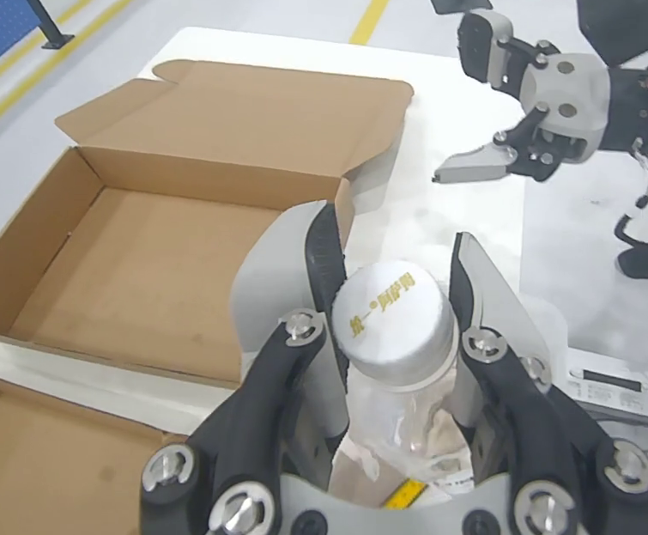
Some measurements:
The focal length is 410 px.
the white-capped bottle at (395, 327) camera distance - 0.11 m.
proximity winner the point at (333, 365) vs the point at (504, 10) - The point at (333, 365).
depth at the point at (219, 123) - 0.52 m.
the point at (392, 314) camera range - 0.11 m.
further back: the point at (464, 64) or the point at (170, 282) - The point at (170, 282).
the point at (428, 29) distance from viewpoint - 1.91 m.
